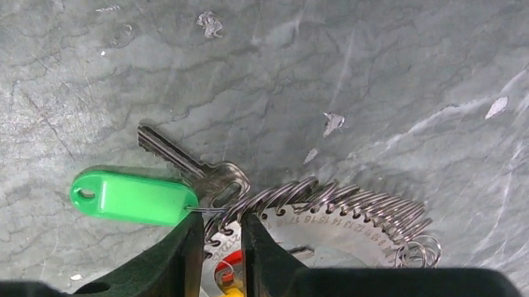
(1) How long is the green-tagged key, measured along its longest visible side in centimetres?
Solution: ~4.8 cm
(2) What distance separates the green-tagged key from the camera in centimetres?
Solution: ~13.9 cm
